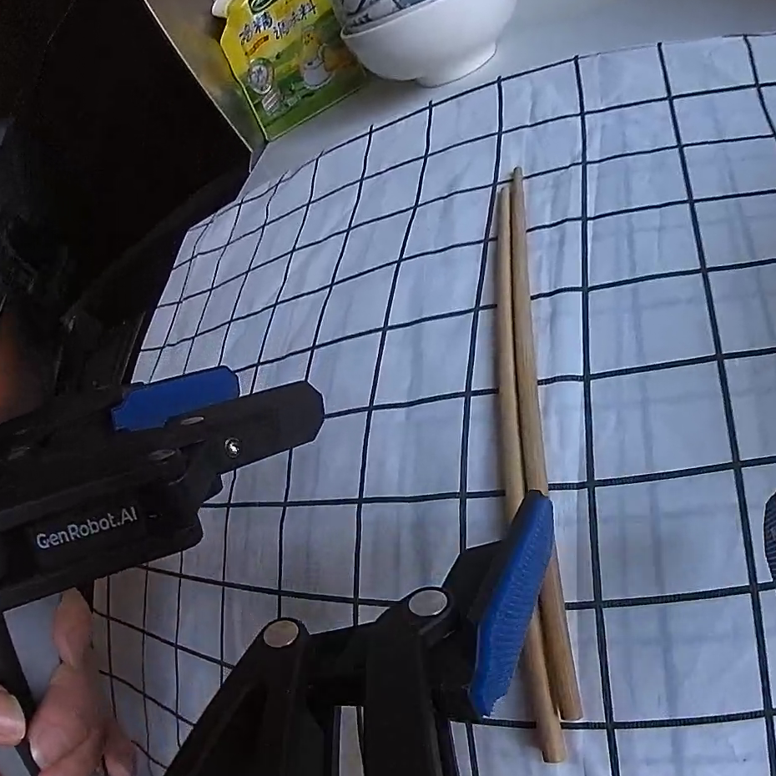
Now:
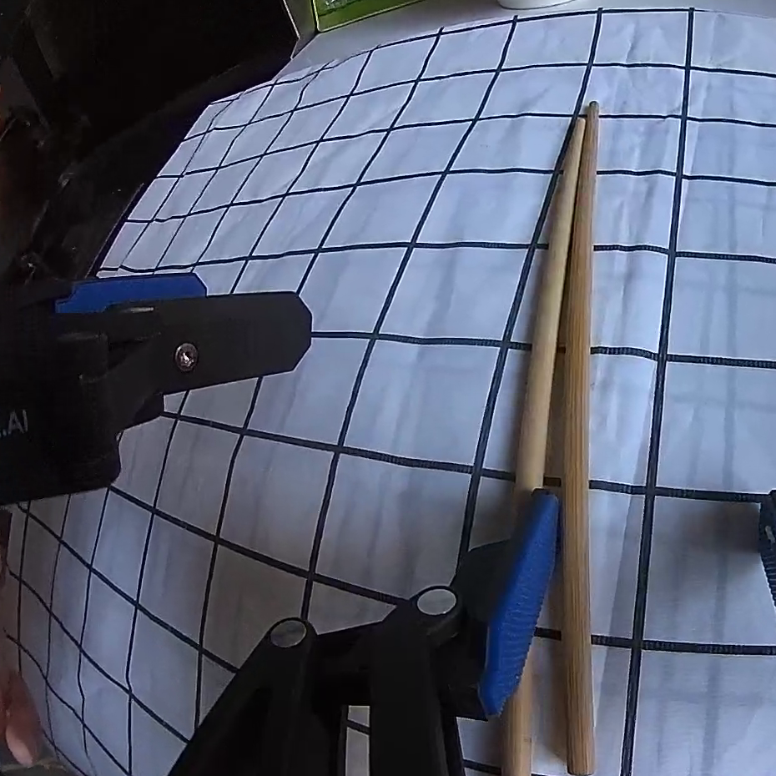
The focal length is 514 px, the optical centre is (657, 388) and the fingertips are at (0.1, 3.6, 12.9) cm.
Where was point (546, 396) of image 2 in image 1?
[515, 425]
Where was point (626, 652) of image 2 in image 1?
[591, 612]
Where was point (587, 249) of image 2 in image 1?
[526, 300]
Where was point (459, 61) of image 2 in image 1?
[392, 154]
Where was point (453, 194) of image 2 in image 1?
[409, 278]
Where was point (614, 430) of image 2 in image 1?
[557, 443]
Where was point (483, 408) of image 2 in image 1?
[460, 447]
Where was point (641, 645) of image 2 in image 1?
[602, 605]
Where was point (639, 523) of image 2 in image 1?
[586, 510]
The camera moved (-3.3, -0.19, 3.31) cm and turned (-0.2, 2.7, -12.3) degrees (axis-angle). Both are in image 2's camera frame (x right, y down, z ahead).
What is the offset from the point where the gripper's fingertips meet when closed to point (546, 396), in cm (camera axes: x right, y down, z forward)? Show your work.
Match in image 1: (515, 425)
Lens distortion: too large to triangulate
Depth by eye ~ 13.8 cm
Right of the camera = (x - centre x) * depth / focal length = (546 - 657) * 13.8 / 514 = -3.0 cm
Down from the camera = (y - centre y) * depth / focal length = (396 - 388) * 13.8 / 514 = 0.2 cm
Offset = (right, down, depth) - fingertips = (-3.0, 0.2, 13.8) - (0.1, 3.6, 12.9) = (-3.1, -3.4, 0.9) cm
Between the fingers? no
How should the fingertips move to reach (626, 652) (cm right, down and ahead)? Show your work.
Match in image 1: (591, 612)
Lens distortion: large, but it has little effect on this depth
Without the rotation = (591, 612) rotated by (0.2, -2.7, 12.3) degrees = (520, 590)
Disparity in x = 520 - 626 = -106 px
Pixels from centre = 520 - 657 = -137 px
Depth = (focal length * move right - pixels from centre * move ahead) / disparity = (514 * (-3.3) - (-137) * 3.31) / (-106) = (-1696.2 - (-453.47)) / (-106) = -1242.73 / (-106) = 11.7 cm
Right of the camera ~ -0.8 cm
Down from the camera ~ 6.6 cm
Offset = (right, down, depth) - fingertips = (-0.8, 6.6, 11.7) - (0.1, 3.6, 12.9) = (-0.9, 3.0, -1.2) cm
Between the fingers? no
